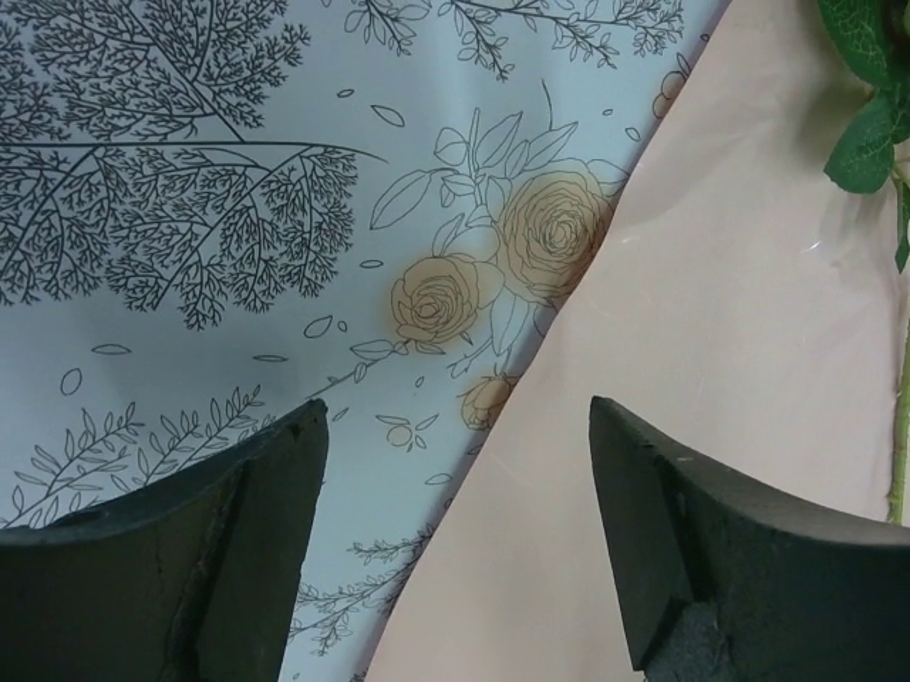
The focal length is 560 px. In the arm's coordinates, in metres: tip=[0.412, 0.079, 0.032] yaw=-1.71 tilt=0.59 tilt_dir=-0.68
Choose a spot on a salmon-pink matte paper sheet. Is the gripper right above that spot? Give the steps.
Salmon-pink matte paper sheet: pixel (734, 311)
Spot straight below the gripper: (432, 382)
Error right in the picture ≈ 0.115 m
Error up in the picture ≈ 0.009 m
Picture right, in the arm's axes = (cos(yaw), sin(yaw)) = (cos(-1.71), sin(-1.71)) = (-0.139, -0.990)
Picture up, in the arm's axes = (-sin(yaw), cos(yaw)) = (0.990, -0.139)
Move = error right * picture right + error up * picture up = 0.115 * (-0.139, -0.990) + 0.009 * (0.990, -0.139) = (-0.007, -0.115) m
New position = tip + move = (0.412, 0.079) + (-0.007, -0.115) = (0.405, -0.036) m
Distance to move = sqrt((-0.007)^2 + (-0.115)^2) = 0.115 m
Lined up (within 0.02 m)? 0.115 >= 0.02, so no
